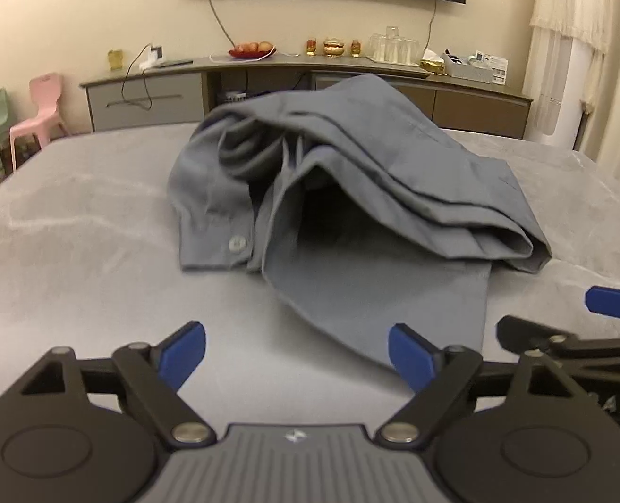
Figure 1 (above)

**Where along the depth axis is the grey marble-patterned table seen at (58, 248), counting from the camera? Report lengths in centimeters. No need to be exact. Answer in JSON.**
{"answer_cm": 32}

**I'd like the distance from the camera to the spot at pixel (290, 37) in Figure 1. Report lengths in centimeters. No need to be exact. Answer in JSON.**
{"answer_cm": 158}

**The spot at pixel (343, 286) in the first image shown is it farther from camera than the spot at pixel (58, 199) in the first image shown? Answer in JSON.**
{"answer": false}

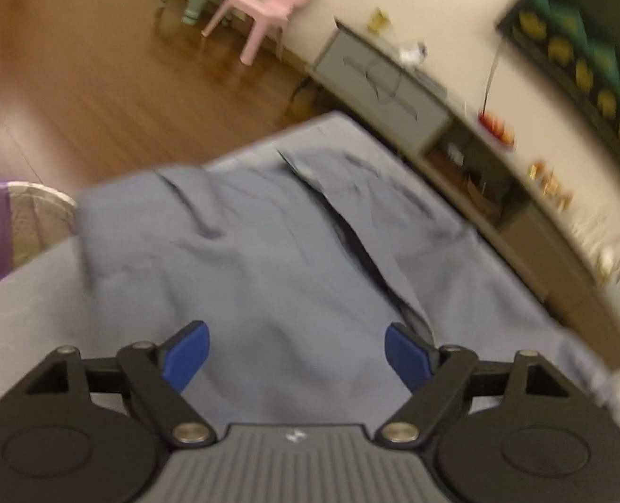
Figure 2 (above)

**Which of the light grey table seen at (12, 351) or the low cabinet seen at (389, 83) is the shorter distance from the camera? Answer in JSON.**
{"answer": "light grey table"}

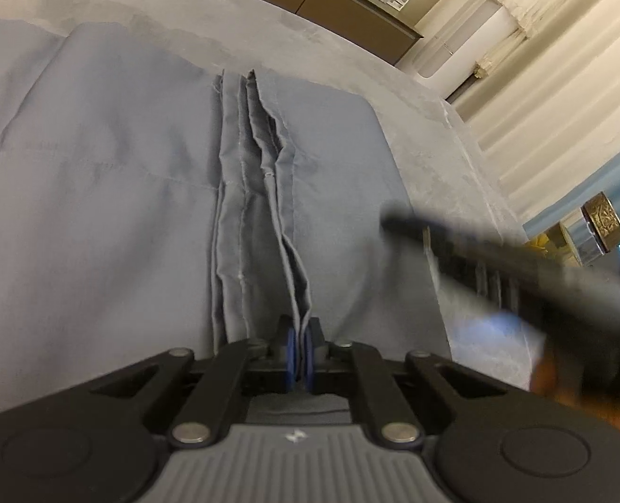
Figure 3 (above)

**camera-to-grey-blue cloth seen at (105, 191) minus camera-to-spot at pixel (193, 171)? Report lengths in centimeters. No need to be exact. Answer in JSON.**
{"answer_cm": -4}

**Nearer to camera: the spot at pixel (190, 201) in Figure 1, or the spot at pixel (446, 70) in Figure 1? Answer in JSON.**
{"answer": "spot at pixel (190, 201) in Figure 1"}

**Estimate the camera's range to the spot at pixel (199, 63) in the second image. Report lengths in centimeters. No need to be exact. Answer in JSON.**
{"answer_cm": 134}

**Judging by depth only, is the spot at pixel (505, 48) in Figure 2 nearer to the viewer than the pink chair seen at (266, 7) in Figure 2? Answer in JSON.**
{"answer": true}

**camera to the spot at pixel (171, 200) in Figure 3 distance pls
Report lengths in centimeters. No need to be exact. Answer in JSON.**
{"answer_cm": 17}

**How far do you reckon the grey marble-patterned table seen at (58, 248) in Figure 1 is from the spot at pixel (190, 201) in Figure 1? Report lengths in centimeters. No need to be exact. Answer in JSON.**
{"answer_cm": 17}

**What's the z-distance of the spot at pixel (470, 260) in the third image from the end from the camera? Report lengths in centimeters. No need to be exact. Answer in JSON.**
{"answer_cm": 30}

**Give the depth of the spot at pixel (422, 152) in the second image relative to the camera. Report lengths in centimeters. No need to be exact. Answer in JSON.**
{"answer_cm": 140}

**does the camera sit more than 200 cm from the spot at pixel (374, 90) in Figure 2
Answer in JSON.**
{"answer": false}

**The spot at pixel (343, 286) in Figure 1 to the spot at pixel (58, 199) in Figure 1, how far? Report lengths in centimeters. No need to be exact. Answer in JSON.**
{"answer_cm": 41}

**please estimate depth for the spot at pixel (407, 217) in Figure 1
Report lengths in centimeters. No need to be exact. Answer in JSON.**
{"answer_cm": 29}

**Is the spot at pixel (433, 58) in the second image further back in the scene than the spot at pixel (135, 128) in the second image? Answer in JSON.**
{"answer": true}

